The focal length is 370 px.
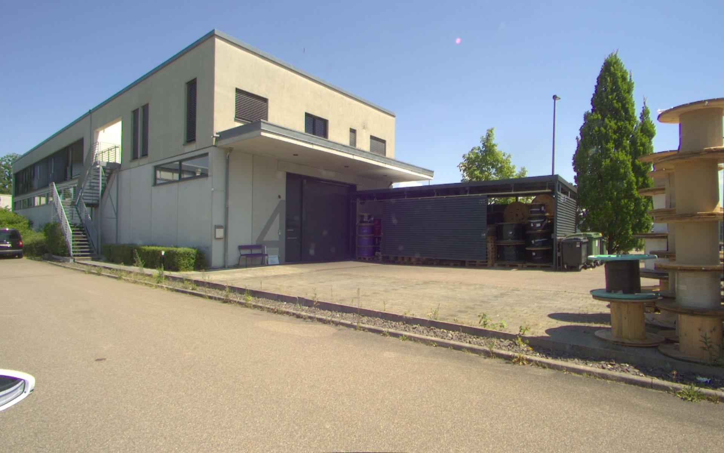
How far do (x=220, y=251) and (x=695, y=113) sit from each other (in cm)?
1455

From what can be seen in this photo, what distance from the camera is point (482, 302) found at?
7.93 meters

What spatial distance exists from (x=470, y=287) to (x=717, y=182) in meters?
6.29

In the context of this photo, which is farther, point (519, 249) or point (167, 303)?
point (519, 249)

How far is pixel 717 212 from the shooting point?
4.16m

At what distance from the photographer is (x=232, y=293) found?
31.0ft

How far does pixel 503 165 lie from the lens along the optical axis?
75.9ft

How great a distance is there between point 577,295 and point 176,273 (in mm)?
12486

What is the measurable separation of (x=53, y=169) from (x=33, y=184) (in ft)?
27.4

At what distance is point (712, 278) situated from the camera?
4.17 m

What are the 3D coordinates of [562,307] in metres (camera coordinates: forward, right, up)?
(7.29, 3.93, -1.40)

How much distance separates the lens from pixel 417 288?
999 cm

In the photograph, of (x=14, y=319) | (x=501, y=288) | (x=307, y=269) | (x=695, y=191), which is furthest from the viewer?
(x=307, y=269)

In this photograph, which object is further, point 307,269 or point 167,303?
point 307,269

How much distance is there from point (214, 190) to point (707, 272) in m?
14.6

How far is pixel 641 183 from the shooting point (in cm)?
1632

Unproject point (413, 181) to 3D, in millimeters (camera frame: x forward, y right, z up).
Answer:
(23091, 3155, 3086)

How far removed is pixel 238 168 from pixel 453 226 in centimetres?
974

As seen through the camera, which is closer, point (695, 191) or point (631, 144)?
point (695, 191)

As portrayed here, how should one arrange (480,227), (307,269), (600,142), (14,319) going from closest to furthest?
(14,319) < (307,269) < (480,227) < (600,142)

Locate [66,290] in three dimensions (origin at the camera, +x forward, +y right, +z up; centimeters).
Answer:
(1035, -826, -154)

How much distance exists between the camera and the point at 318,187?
64.2ft

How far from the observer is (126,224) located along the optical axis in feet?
68.1
